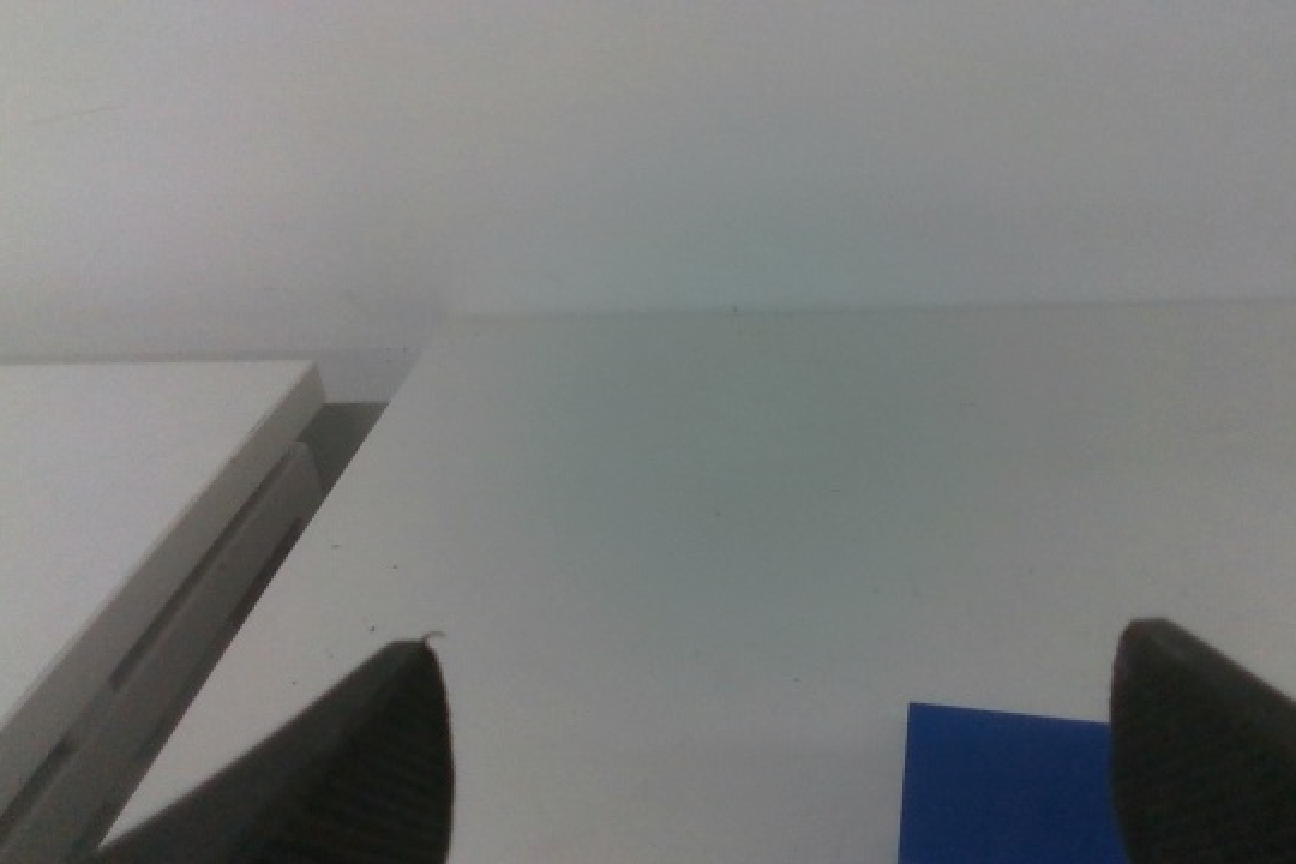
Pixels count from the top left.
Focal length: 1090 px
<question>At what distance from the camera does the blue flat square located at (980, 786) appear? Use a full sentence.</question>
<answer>Along the camera's viewing axis, the blue flat square located at (980, 786) is 26.5 centimetres out.</answer>
